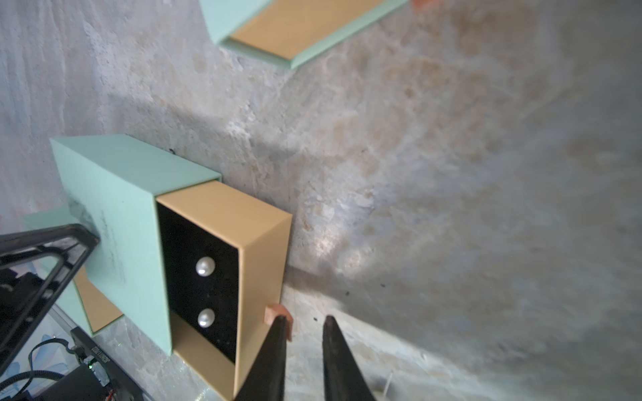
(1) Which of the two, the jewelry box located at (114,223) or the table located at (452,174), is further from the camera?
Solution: The jewelry box.
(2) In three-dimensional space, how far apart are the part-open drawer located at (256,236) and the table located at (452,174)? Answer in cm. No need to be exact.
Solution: 7 centimeters.
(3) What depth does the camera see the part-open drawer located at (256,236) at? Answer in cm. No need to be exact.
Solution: 8 centimeters.
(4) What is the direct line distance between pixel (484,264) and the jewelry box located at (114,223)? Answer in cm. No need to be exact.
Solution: 16 centimeters.
